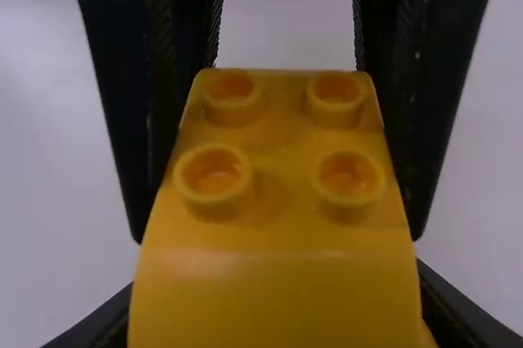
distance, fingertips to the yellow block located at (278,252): 44 millimeters.
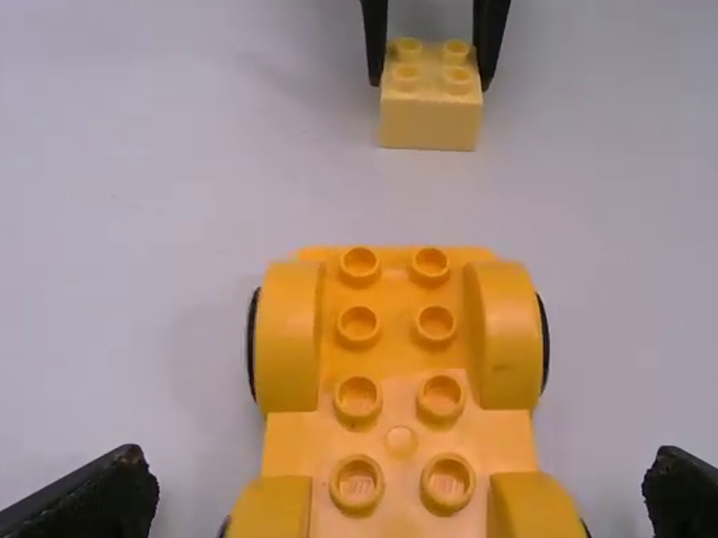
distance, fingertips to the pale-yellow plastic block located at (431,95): 118 millimeters.
